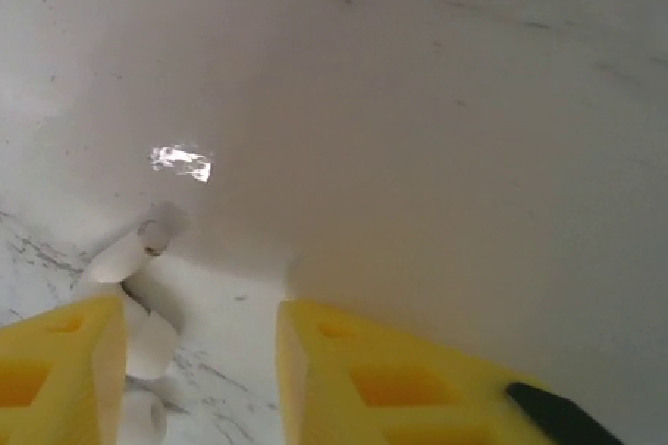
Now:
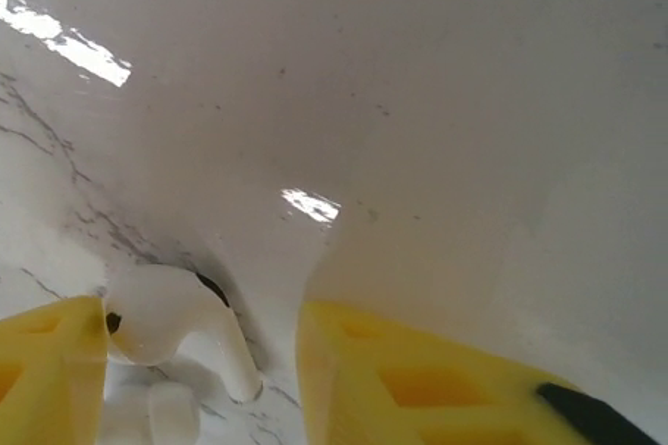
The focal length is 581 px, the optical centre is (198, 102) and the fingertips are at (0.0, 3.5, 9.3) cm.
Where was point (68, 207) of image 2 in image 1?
[7, 244]
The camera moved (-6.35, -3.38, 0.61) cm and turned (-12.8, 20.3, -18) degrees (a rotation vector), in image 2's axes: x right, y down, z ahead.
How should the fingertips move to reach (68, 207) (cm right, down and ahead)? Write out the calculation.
Match in image 1: (7, 244)
Lens distortion: small
Without the rotation = (7, 244) rotated by (12.8, -20.3, 18) degrees = (-277, 13)
Parallax in x = -277 − 68 = -345 px
Pixels from centre = -277 − 198 = -475 px
Depth = (focal length × move right − pixels from centre × move ahead) / parallax = (581 × (-6.35) − (-475) × 0.61) / (-345) = (-3689.35 − (-289.75)) / (-345) = -3399.6 / (-345) = 9.9 cm
Right of the camera = (x − centre x) × depth / focal length = (68 − 198) × 9.9 / 581 = -2.2 cm
Down from the camera = (y − centre y) × depth / focal length = (207 − 102) × 9.9 / 581 = 1.8 cm
From the fingertips = (right, down, depth) − fingertips = (-2.2, 1.8, 9.9) − (0.0, 3.5, 9.3) = (-2.2, -1.7, 0.6) cm
Would the fingertips close on that exact spot? maybe
